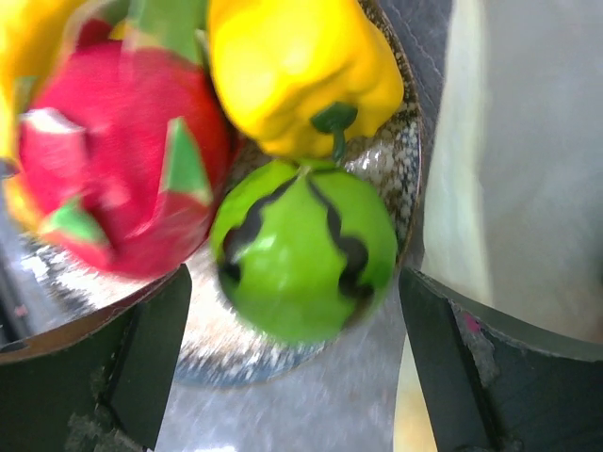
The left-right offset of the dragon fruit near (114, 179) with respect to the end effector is 3 inches to the left.
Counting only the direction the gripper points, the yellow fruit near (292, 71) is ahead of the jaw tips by 2 inches.
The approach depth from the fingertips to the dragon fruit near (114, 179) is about 1 inch.
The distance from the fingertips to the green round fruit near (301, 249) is 1 inch.
